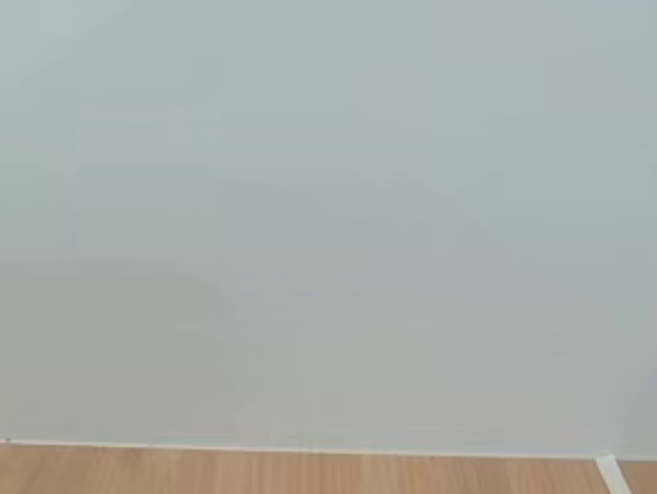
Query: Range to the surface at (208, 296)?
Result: 48 centimeters
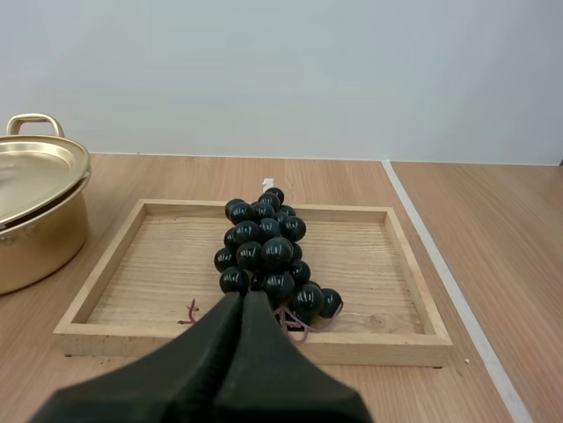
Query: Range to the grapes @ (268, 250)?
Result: 23 centimeters
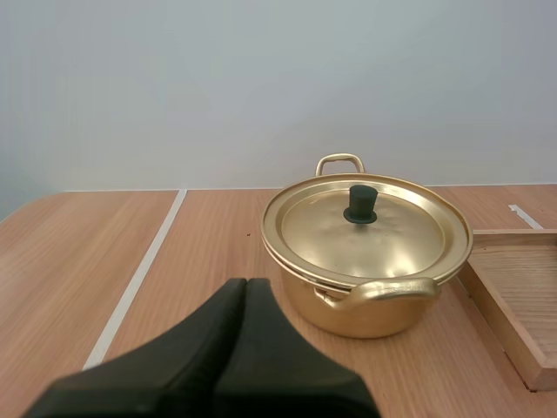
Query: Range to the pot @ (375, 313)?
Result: 23 centimeters
